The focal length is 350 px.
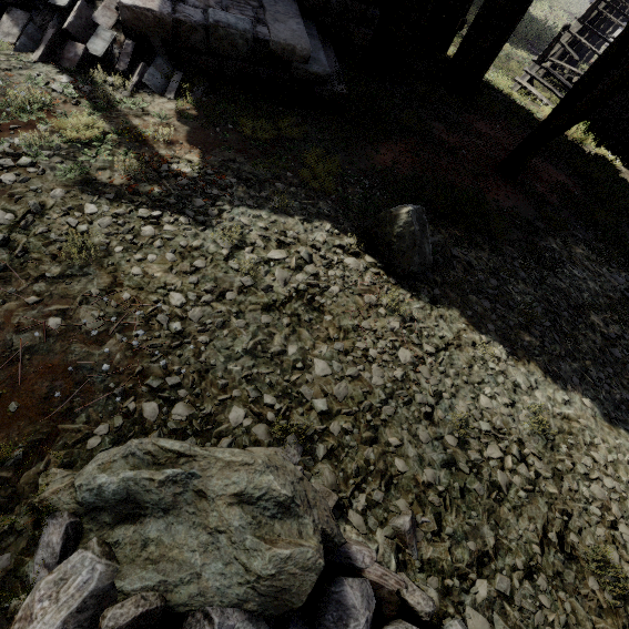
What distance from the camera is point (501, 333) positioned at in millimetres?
5610

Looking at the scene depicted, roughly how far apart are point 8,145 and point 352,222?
4921mm

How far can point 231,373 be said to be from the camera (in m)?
3.73

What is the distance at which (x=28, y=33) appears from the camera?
6.10 meters

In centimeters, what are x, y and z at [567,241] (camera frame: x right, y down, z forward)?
(558, -160, 804)

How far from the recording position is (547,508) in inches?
159

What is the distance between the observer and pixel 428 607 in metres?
2.63

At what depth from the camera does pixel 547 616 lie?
3.35 m

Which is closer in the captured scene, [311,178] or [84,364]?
[84,364]

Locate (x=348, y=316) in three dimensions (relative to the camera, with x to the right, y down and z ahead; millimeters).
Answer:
(453, 36, 4748)

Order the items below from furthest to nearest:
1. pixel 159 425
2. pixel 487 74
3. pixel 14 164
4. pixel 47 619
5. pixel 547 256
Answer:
pixel 487 74
pixel 547 256
pixel 14 164
pixel 159 425
pixel 47 619

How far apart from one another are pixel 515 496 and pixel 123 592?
155 inches

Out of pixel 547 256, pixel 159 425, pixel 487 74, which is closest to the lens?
pixel 159 425

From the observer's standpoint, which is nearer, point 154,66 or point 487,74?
point 154,66

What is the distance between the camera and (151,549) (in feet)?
7.77

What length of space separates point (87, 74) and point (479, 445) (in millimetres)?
8460

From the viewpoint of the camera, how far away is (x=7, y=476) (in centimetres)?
265

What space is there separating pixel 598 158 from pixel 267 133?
1167 cm

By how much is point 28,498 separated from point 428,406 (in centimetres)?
397

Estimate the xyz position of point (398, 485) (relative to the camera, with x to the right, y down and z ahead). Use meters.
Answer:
(0.86, 1.76, 3.61)

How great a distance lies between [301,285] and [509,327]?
11.5ft

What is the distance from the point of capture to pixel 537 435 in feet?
15.2

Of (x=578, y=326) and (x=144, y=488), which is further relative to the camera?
(x=578, y=326)
